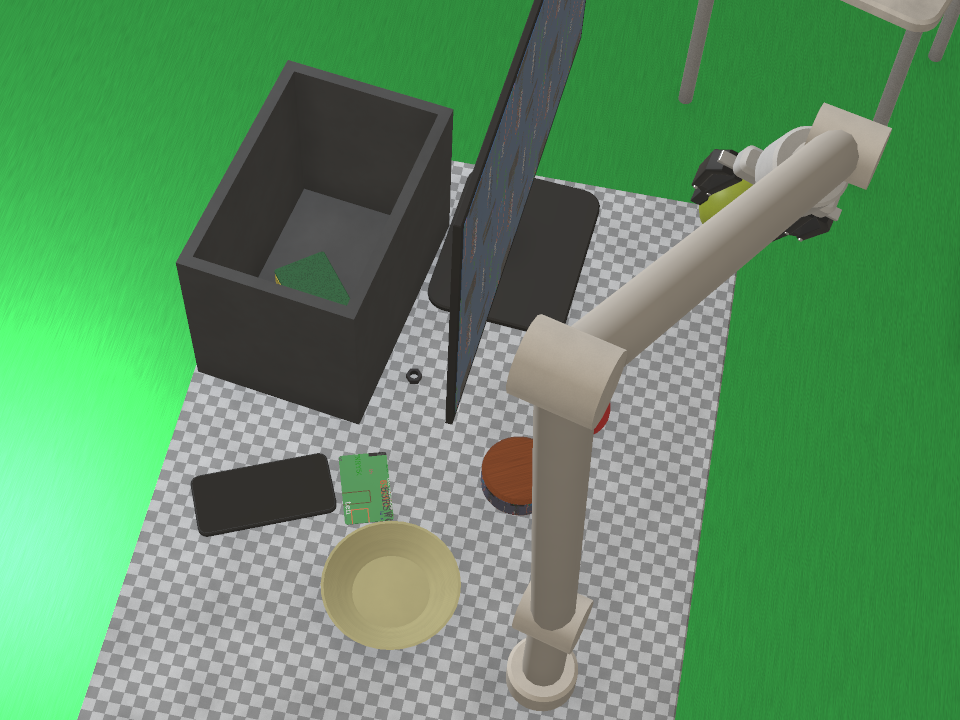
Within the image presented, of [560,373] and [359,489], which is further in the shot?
[359,489]

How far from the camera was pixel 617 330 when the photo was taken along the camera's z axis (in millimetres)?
1097

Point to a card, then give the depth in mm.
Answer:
(365,488), 1858 mm

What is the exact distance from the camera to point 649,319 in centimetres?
112.4

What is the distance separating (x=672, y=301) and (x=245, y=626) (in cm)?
79.6

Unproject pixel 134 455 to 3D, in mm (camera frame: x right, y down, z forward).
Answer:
(-594, 164, 2868)

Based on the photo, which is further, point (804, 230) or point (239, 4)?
point (239, 4)

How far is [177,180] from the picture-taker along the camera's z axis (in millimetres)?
3180

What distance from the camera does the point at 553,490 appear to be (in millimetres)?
1228

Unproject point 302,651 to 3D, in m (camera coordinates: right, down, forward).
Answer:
(-0.187, 0.307, 1.756)

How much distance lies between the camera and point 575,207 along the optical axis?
2062 millimetres

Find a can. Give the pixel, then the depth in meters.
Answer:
(509, 475), 1.835 meters

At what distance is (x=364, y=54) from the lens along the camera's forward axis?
11.036ft

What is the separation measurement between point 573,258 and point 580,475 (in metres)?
0.839

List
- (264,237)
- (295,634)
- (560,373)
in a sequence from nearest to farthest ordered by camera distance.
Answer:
1. (560,373)
2. (295,634)
3. (264,237)

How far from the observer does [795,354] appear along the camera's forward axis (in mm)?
3026

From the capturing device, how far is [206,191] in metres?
3.169

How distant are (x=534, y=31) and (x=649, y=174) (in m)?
1.594

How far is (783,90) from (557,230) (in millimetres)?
1461
